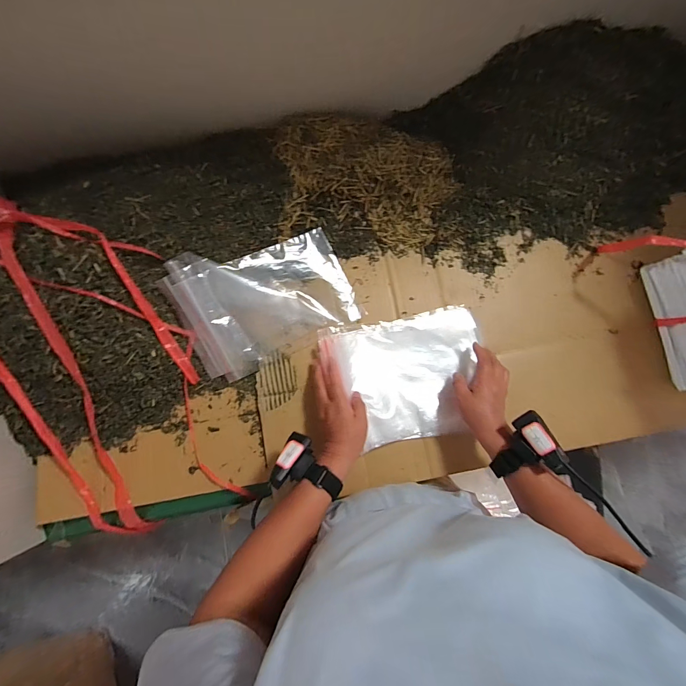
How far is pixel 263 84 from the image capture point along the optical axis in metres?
0.873

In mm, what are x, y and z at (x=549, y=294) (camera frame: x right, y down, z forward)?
(361, -84, 608)

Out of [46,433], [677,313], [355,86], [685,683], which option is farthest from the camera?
[355,86]

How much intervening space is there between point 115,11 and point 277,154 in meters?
0.483

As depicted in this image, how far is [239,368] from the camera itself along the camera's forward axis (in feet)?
1.816

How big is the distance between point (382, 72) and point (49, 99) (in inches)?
30.18

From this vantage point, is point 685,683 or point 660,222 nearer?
point 685,683

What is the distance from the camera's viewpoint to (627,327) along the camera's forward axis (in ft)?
1.951

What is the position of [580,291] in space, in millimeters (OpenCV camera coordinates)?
(413, -90, 605)

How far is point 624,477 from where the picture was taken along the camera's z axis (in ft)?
4.240

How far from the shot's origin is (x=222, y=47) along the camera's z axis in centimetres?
79.2

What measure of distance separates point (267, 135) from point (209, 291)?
11.00 inches

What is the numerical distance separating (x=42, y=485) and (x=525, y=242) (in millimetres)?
879

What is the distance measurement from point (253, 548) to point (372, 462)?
0.731 ft

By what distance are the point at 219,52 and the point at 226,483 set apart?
0.921m

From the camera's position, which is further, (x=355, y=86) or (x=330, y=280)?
(x=355, y=86)

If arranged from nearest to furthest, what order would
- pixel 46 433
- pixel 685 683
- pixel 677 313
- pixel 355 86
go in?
1. pixel 685 683
2. pixel 46 433
3. pixel 677 313
4. pixel 355 86

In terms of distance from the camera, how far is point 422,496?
1.425ft

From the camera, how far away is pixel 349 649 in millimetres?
197

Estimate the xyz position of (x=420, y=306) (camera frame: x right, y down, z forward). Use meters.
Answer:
(0.132, -0.063, 0.591)

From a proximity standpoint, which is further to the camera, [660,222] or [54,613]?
[54,613]

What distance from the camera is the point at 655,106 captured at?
567 millimetres

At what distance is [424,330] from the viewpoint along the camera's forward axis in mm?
574
